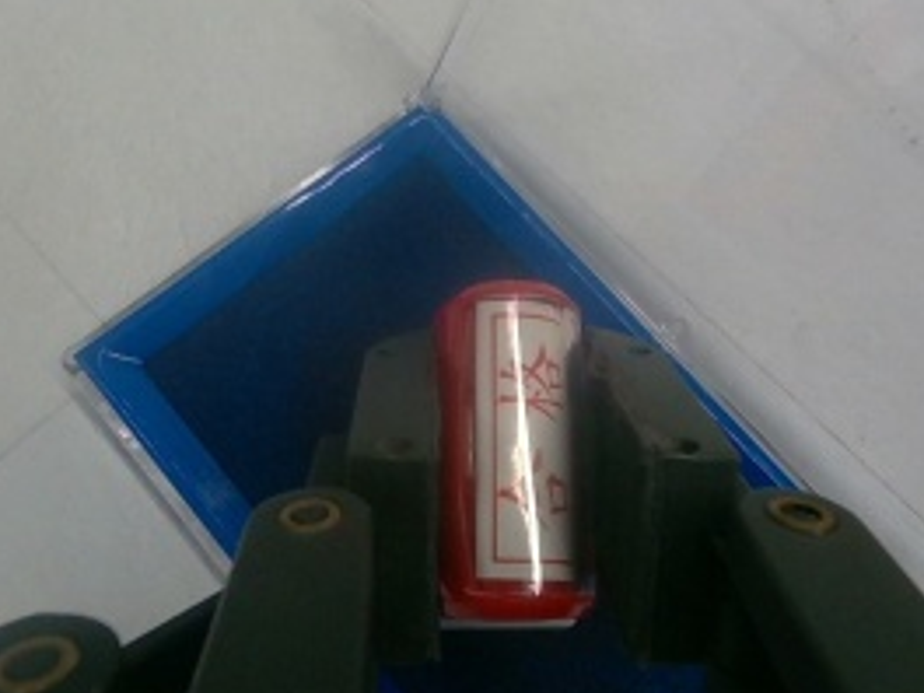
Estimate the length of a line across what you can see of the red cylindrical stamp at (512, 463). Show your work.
Real span: about 4.1 cm
Endpoints: (507, 281), (517, 620)
Span in the image = sqrt((517 - 507)^2 + (620 - 281)^2) = 339 px
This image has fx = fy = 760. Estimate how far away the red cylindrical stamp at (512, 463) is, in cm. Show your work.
Depth = focal length * real span / span in the image = 760 * 4.1 / 339 = 9.2 cm
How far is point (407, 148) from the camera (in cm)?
14.8
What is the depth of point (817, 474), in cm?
15.5
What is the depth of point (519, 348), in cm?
9.3
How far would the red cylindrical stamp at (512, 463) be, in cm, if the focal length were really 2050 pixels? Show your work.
Depth = focal length * real span / span in the image = 2050 * 4.1 / 339 = 24.8 cm
